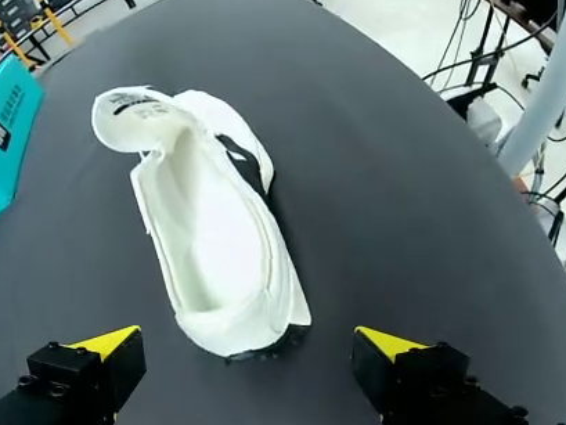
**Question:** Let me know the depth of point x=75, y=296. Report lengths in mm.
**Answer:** 264 mm

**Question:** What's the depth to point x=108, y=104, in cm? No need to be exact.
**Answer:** 16 cm

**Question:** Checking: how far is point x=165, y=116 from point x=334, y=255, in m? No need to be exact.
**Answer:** 0.18 m

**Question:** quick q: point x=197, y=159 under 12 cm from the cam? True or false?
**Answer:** false

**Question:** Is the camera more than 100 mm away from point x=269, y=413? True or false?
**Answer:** true

